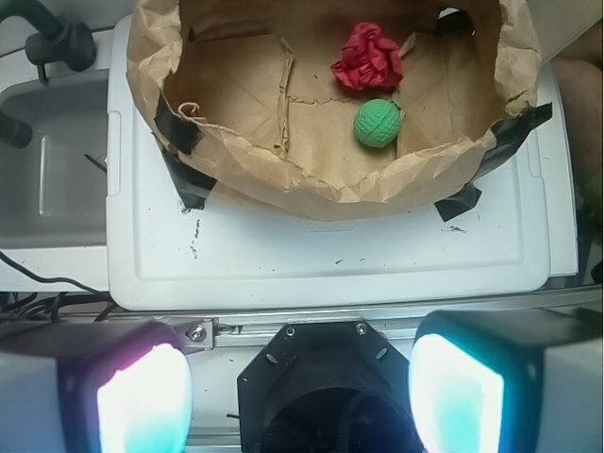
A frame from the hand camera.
Work out how far the red paper near column 368, row 58 is from the camera's viewpoint.
about 25.4 cm
Looking at this photo, what's the depth of the green ball near column 378, row 123?
about 25.5 cm
is the taped brown paper bag near column 274, row 161 more distant from the lens than pixel column 545, row 182
Write 1 for yes and 0 for no.
0
how far away is the green ball near column 378, row 123 from the white lid near column 321, row 255
about 12.3 cm
Find the depth of the white lid near column 321, row 255.
about 28.2 cm
What's the straight distance from pixel column 365, row 147 over to the taped brown paper bag near column 274, row 161?
about 15.3 cm
distance camera pixel column 168, row 34
about 18.1 cm
